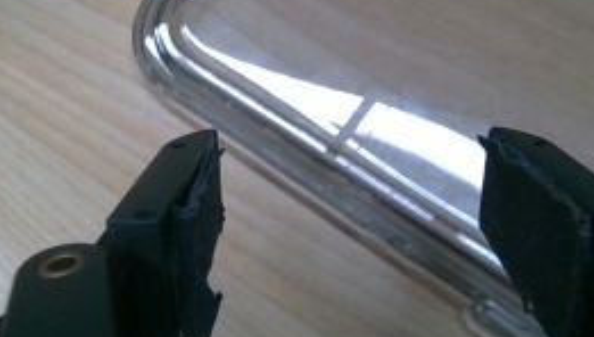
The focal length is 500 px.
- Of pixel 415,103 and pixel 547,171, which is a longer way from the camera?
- Pixel 415,103
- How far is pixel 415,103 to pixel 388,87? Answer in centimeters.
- 0.9 centimeters
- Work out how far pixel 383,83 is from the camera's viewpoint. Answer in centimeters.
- 14.2 centimeters
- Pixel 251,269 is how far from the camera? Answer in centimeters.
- 12.4 centimeters
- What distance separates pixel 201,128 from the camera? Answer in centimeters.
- 13.9 centimeters
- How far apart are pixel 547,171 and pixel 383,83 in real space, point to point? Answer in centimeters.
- 7.2 centimeters
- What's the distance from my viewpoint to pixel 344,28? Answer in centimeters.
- 14.9 centimeters
